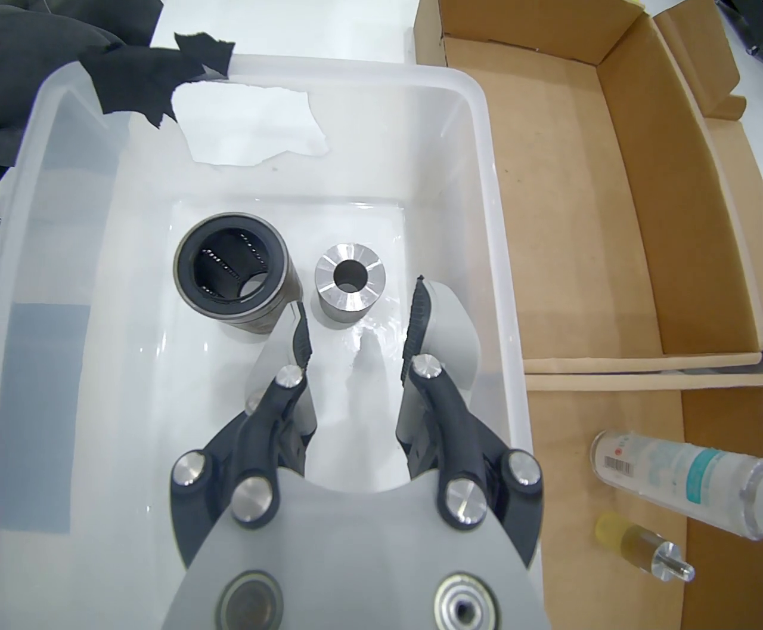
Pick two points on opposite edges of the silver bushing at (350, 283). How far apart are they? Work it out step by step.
Physical span ≈ 3.9 cm
Edges: (322, 255), (373, 305)
Span in the image = √((373 − 322)² + (305 − 255)²) = 71 px
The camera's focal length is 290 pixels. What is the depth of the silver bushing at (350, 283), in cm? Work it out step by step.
Distance from the camera = focal length × physical span / span in the image = 290 × 3.9 / 71 = 15.9 cm
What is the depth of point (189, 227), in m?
0.202
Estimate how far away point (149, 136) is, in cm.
14.8
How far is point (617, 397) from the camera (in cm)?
20.9
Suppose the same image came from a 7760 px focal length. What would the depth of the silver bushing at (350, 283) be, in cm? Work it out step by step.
Distance from the camera = focal length × physical span / span in the image = 7760 × 3.9 / 71 = 426.3 cm
